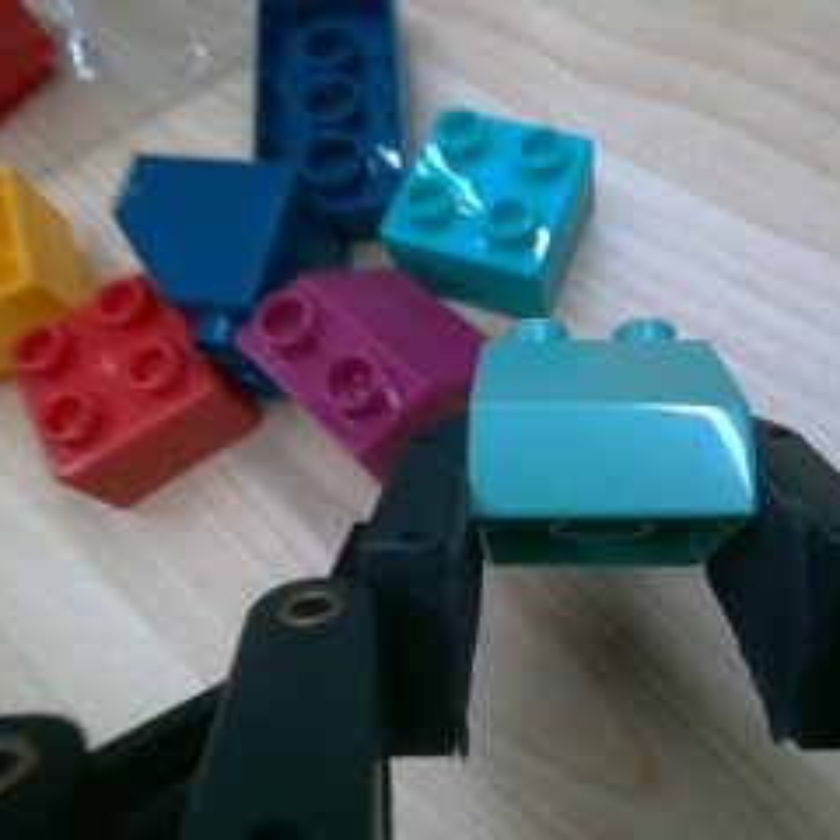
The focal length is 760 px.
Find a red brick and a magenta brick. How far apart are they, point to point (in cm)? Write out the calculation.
Red brick: at (124, 383), depth ≈ 13.3 cm
Magenta brick: at (355, 358), depth ≈ 11.4 cm
Difference in the image plane ≈ 4.5 cm
Depth difference = 13.3 - 11.4 = 1.9 cm
Distance = sqrt(difference in the image plane^2 + depth difference^2) = sqrt(4.5^2 + 1.9^2) = 4.9 cm
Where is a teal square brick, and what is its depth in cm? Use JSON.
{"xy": [491, 208], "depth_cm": 13.4}
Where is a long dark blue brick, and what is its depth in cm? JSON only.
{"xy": [327, 96], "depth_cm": 16.5}
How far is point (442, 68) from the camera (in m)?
0.177
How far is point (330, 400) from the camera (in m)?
0.111
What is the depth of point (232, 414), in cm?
13.9
